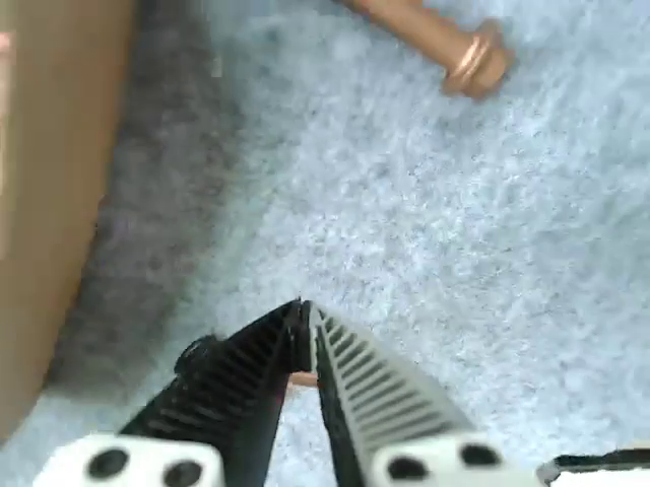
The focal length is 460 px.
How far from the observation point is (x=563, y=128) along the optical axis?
0.451ft

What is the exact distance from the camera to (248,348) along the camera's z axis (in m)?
0.105

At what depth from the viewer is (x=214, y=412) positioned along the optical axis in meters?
0.087

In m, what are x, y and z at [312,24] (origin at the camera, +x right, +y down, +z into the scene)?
(-0.001, -0.054, 0.117)

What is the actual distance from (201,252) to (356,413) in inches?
3.29

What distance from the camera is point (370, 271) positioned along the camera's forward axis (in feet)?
0.518

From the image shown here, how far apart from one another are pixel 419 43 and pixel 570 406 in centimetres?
16.5

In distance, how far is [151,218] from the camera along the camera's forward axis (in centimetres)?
14.3

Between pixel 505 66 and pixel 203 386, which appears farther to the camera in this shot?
pixel 505 66

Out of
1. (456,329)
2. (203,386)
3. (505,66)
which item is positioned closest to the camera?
(203,386)

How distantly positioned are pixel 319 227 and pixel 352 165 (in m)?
0.023

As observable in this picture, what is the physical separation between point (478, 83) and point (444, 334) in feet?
0.301

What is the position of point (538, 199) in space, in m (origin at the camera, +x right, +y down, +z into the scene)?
(0.071, -0.012, 0.148)

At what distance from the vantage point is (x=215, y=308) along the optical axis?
16.3 centimetres

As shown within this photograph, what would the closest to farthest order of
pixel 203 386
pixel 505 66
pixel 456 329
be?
1. pixel 203 386
2. pixel 505 66
3. pixel 456 329

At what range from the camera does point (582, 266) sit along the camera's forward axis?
16.2cm

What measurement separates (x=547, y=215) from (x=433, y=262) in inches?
1.56

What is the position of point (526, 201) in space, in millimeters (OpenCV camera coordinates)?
(67, -12, 148)

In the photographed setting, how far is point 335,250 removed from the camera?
6.02 inches

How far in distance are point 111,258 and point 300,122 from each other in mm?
76

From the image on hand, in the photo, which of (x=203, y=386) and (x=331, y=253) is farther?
(x=331, y=253)

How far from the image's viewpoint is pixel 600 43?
0.411 ft

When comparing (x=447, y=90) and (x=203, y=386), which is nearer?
(x=203, y=386)
